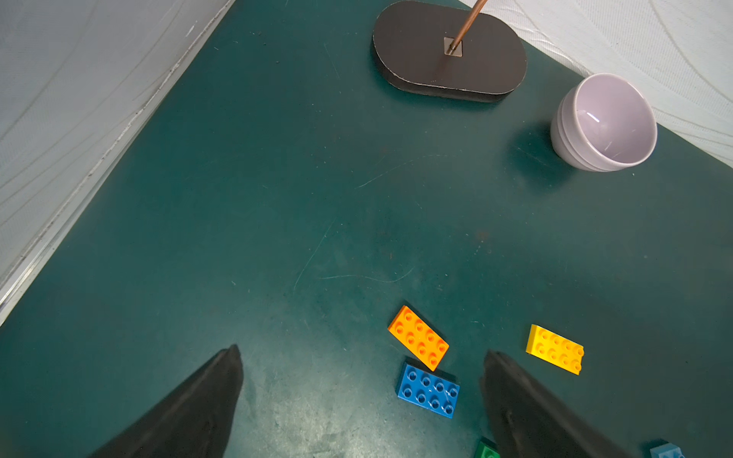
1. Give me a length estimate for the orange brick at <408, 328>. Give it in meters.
I'd say 0.067 meters.
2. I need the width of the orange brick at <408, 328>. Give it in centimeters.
Around 3.3 centimeters across.
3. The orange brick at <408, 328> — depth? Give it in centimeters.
Somewhere near 28.9 centimeters.
